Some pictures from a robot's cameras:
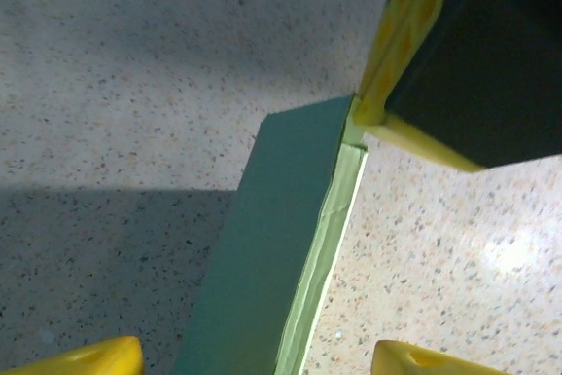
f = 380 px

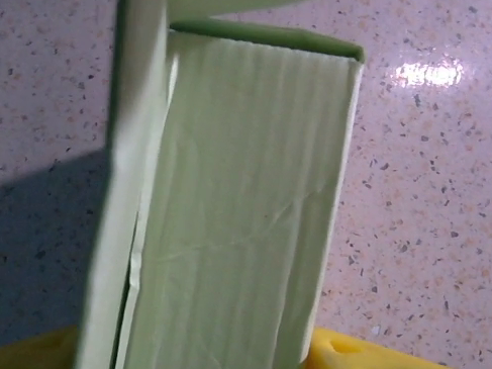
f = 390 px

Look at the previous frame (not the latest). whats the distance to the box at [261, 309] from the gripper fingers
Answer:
Around 0.9 in.
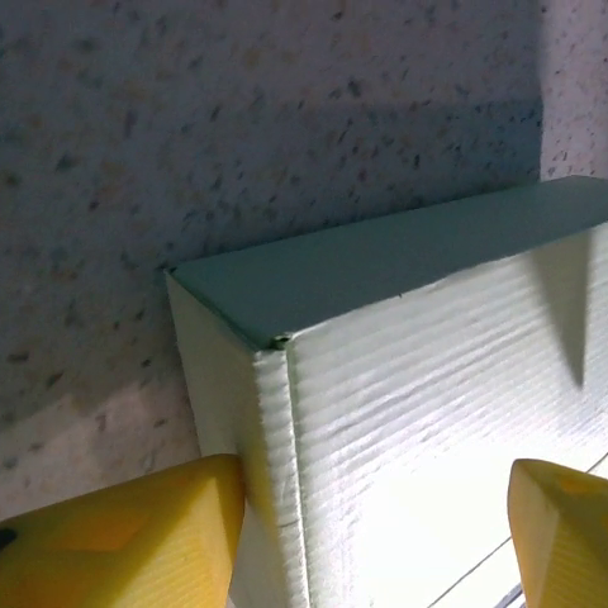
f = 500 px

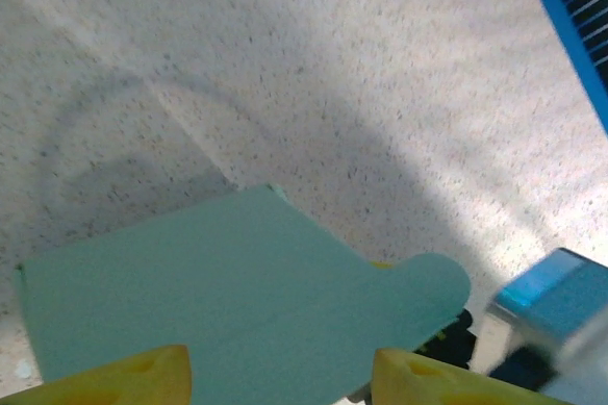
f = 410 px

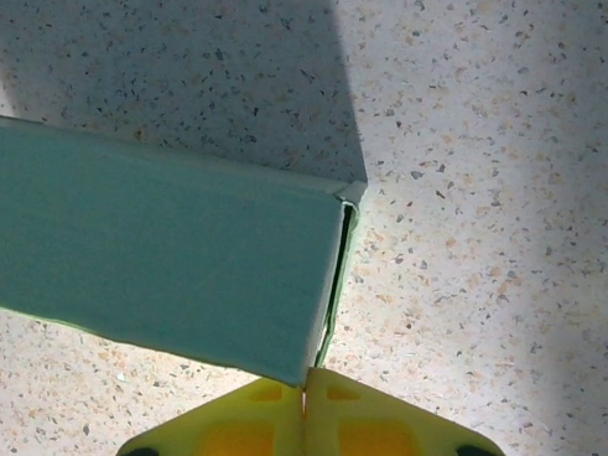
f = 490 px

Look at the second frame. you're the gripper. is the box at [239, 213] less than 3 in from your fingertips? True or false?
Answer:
True.
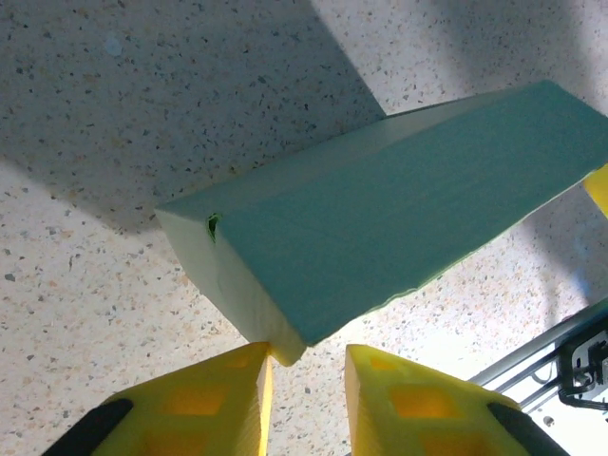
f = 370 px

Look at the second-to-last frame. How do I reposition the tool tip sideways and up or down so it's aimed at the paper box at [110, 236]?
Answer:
Left by 1.5 in / up by 1.1 in.
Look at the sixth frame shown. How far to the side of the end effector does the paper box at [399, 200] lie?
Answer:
Right by 1.0 in.
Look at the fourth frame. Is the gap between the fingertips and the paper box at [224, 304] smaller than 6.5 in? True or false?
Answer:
True.
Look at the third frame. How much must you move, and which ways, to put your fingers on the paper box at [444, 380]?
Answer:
Right by 0.6 in / up by 0.5 in / forward by 0.6 in.
